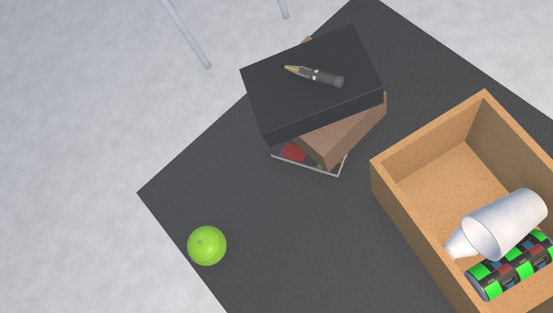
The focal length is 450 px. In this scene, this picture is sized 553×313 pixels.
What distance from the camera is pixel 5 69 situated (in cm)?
208.9

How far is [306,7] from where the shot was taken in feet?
6.007

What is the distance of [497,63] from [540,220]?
1082 mm

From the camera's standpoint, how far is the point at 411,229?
2.182 feet

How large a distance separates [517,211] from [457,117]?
0.158 meters

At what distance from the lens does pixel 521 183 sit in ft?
2.276

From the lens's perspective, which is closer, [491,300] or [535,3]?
[491,300]

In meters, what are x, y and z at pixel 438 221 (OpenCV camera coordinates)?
(0.278, 0.111, 0.763)

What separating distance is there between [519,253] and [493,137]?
0.589 feet

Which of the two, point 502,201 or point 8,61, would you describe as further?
point 8,61

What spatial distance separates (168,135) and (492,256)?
1352mm

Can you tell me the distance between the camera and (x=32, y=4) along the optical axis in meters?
2.206

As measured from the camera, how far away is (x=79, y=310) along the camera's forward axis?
5.208 feet

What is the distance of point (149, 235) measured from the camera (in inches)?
64.12

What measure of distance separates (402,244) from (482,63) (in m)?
1.073

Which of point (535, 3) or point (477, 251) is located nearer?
point (477, 251)

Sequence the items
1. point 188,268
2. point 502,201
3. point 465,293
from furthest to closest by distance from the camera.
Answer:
point 188,268, point 502,201, point 465,293

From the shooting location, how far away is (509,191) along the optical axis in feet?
2.456

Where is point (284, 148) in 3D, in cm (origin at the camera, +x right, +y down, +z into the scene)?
(1.6, -1.6, 85.0)

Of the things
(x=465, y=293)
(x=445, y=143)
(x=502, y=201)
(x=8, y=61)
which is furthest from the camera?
(x=8, y=61)

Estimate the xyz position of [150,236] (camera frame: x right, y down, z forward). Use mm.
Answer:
(-458, 292, 1626)

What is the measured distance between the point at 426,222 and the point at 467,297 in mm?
210

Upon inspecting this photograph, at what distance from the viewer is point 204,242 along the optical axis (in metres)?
0.777
